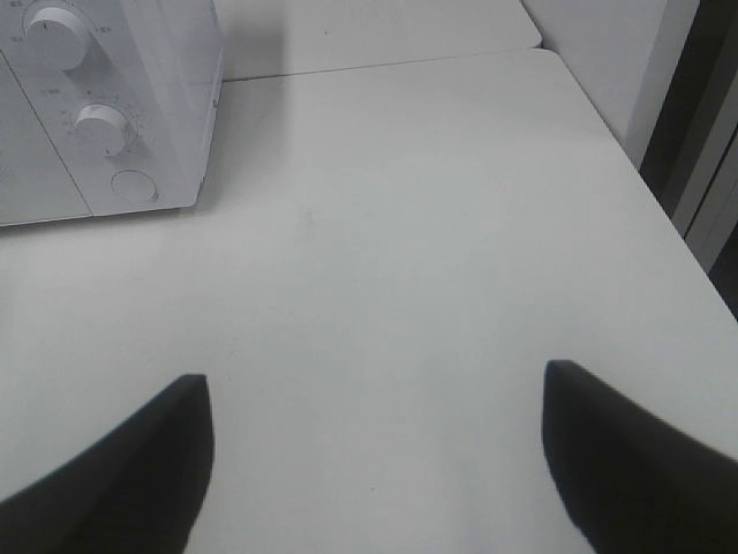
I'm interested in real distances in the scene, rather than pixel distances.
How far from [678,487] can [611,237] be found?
0.443m

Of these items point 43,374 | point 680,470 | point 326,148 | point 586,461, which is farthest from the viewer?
point 326,148

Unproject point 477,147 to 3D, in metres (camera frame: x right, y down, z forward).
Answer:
(0.109, -0.109, 0.580)

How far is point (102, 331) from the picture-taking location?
1.472ft

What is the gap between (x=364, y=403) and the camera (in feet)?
1.284

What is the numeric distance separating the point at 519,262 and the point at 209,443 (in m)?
0.387

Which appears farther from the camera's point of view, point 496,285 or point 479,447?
point 496,285

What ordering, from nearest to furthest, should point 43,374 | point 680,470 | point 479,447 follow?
point 680,470
point 479,447
point 43,374

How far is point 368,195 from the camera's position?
0.539 m

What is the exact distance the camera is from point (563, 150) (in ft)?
1.861

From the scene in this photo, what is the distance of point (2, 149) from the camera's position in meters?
0.462

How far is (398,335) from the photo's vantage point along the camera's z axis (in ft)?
1.404

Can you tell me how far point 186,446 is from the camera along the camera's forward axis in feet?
0.335

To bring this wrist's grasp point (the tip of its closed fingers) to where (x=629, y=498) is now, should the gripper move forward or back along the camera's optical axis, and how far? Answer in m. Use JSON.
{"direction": "back", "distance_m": 0.033}

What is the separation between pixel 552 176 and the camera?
542 millimetres

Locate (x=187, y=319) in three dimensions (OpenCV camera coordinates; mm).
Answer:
(-143, 50, 453)

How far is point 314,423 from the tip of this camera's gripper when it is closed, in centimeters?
27.8

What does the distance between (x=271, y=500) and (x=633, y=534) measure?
302mm

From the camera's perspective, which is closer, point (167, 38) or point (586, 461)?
point (586, 461)

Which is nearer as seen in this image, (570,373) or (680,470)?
(680,470)

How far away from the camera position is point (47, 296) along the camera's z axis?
1.566ft

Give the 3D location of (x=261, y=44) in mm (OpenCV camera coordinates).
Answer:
(-142, -275, 755)

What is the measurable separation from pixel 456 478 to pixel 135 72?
358 mm

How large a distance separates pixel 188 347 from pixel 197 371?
2.4 cm

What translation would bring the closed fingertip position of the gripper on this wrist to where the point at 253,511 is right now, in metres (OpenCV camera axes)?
(-0.070, 0.122, 0.227)

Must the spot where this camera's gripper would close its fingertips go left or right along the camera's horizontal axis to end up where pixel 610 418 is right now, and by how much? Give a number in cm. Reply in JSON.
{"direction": "right", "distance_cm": 3.8}

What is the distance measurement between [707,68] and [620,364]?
0.823 m
